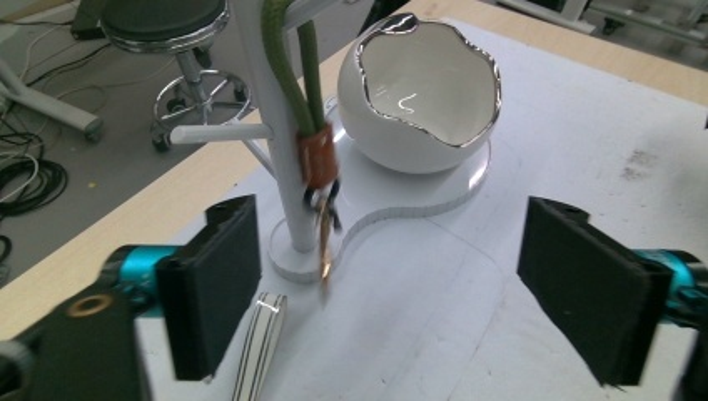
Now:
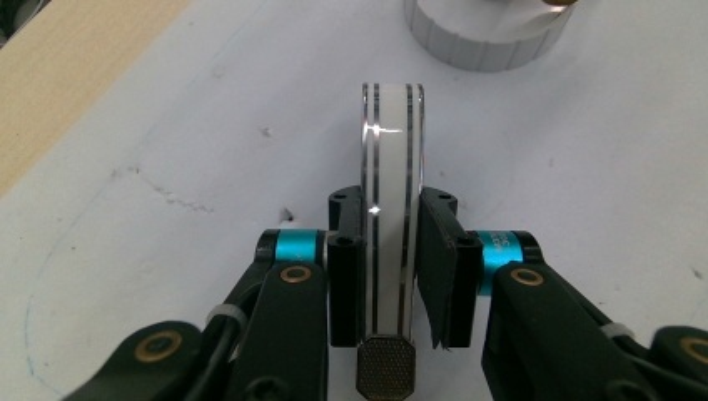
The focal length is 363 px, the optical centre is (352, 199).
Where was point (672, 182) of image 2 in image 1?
[377, 337]
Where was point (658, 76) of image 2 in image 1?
[377, 286]
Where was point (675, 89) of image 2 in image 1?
[383, 292]
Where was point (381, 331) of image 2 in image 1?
out of view
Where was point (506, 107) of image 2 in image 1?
[309, 300]
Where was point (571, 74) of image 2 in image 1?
[340, 284]
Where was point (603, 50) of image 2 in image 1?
[356, 273]
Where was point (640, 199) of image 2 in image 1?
[363, 345]
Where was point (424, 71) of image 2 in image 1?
[274, 282]
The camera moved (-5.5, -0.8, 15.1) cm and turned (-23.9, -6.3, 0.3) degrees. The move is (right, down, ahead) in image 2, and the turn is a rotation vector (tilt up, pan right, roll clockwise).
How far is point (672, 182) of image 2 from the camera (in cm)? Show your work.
Match in image 1: (377, 337)
Lens distortion: small
Without the rotation = (377, 337) rotated by (23.9, 6.3, -0.3) degrees = (415, 180)
Parallax in x = 415 − 672 = -257 px
Pixels from centre = 415 − 352 = 63 px
Depth = (focal length × move right − pixels from centre × move ahead) / parallax = (363 × (-5.5) − 63 × 15.1) / (-257) = (-1996.5 − 951.3) / (-257) = -2947.8 / (-257) = 11.5 cm
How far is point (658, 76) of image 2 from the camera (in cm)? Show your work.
Match in image 1: (377, 286)
Lens distortion: small
Without the rotation = (377, 286) rotated by (23.9, 6.3, -0.3) degrees = (418, 132)
Parallax in x = 418 − 658 = -240 px
Pixels from centre = 418 − 352 = 66 px
Depth = (focal length × move right − pixels from centre × move ahead) / parallax = (363 × (-5.5) − 66 × 15.1) / (-240) = (-1996.5 − 996.6) / (-240) = -2993.1 / (-240) = 12.5 cm
